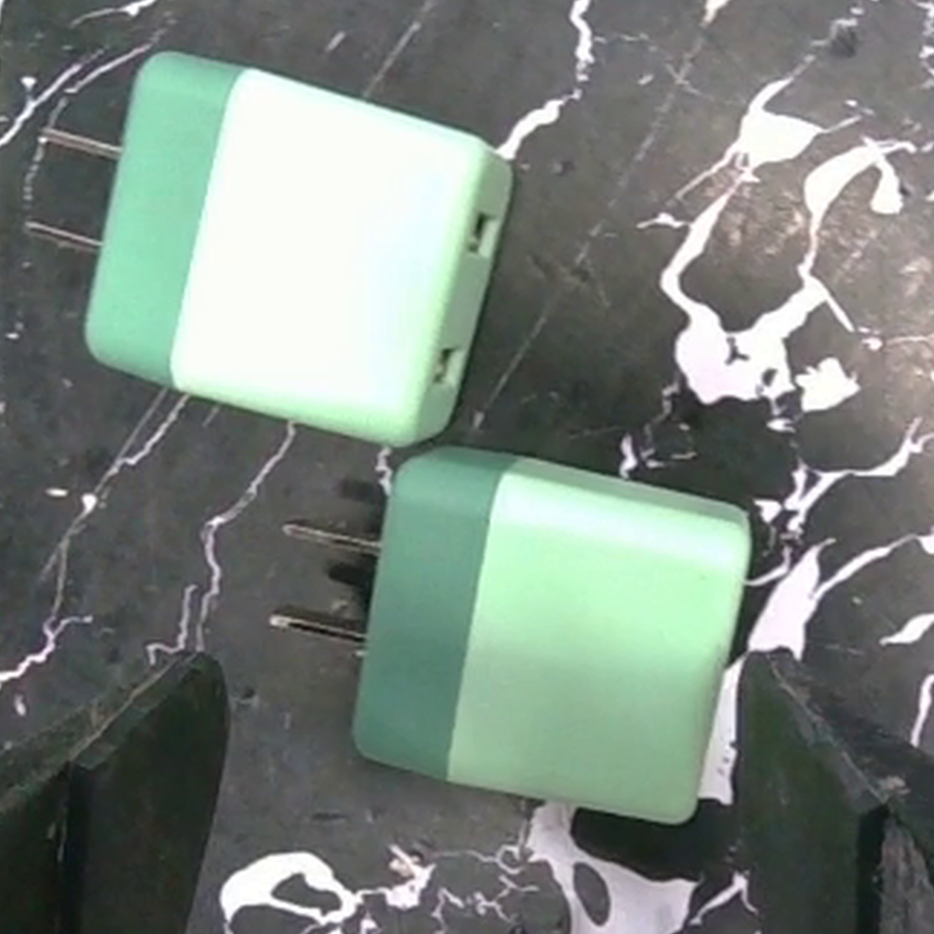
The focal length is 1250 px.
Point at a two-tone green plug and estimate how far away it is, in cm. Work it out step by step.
Location: (554, 635)
Endpoints: (469, 786), (534, 461)
Size in pixels = √((534 − 469)² + (786 − 461)²) = 331 px
Actual size ≈ 4.2 cm
Depth = focal length × actual size ÷ size in pixels = 1250 × 4.2 ÷ 331 = 15.9 cm
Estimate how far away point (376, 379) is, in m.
0.15
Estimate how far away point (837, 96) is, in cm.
16.5
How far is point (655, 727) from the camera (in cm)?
15.3
